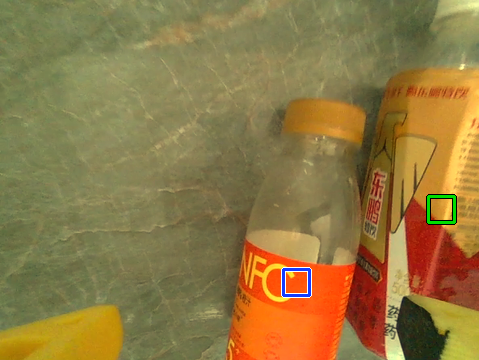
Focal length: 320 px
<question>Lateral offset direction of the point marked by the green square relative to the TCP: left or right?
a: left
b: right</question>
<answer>b: right</answer>
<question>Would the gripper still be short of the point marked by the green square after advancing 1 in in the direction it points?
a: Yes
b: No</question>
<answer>a: Yes</answer>
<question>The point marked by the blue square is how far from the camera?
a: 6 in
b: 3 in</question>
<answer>a: 6 in</answer>
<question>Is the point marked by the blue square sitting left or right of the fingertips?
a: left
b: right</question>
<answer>b: right</answer>
